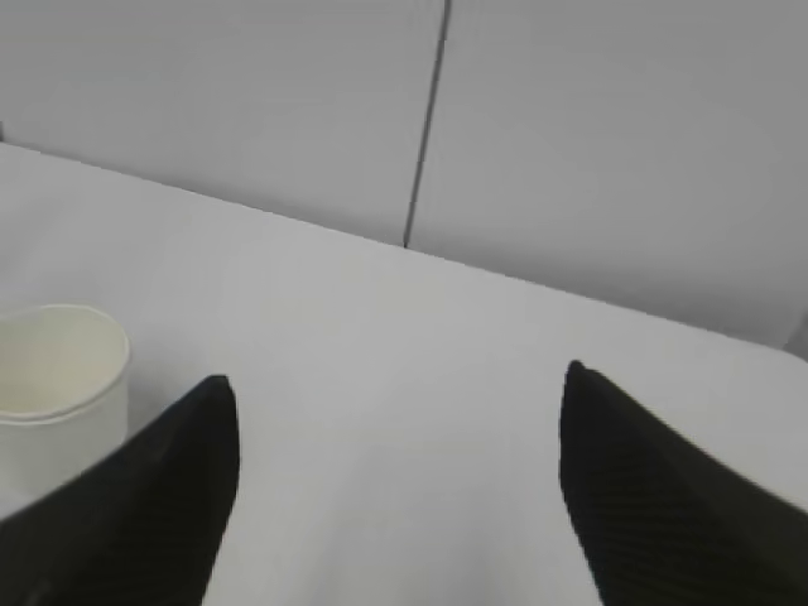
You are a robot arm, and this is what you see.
horizontal and vertical end effector correction for the cup at 58,412	Left by 14.7 centimeters, down by 9.2 centimeters
gripper advance needed to reach the cup at 58,412	12.9 centimeters
